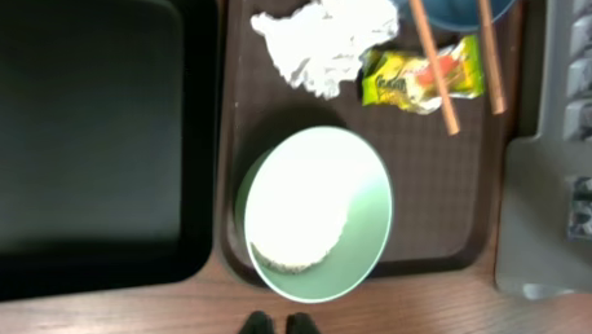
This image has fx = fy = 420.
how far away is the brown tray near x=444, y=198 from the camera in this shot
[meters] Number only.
0.412
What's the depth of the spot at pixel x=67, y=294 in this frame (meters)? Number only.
0.225
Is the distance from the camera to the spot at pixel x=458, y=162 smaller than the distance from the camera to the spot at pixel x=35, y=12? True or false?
false
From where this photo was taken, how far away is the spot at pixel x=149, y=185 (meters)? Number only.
0.268
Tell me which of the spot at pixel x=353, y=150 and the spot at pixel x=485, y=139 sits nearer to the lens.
spot at pixel x=353, y=150
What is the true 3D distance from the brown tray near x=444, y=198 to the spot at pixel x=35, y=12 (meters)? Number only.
0.361
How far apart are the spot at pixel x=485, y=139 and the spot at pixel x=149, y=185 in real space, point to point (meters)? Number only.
0.338
